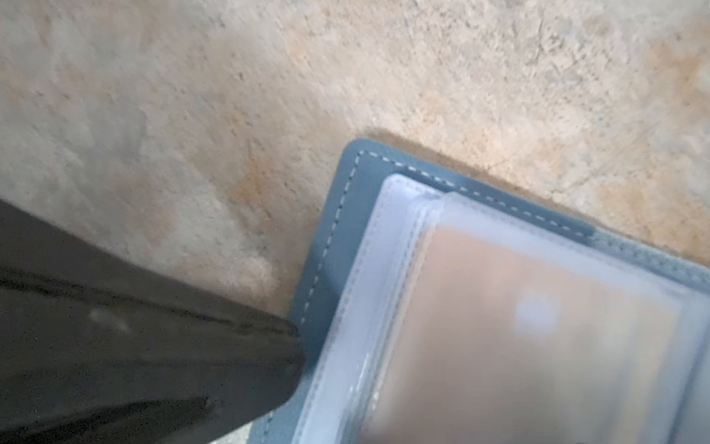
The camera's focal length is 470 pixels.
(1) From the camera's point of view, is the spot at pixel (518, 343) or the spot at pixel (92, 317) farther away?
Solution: the spot at pixel (518, 343)
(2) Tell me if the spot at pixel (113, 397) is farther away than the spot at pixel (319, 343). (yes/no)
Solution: no
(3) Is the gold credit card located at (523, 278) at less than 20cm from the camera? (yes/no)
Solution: yes
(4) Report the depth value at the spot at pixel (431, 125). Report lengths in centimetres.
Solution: around 10.7cm
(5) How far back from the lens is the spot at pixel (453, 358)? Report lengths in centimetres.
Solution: around 9.8cm
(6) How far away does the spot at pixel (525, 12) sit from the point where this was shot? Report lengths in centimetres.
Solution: around 10.2cm
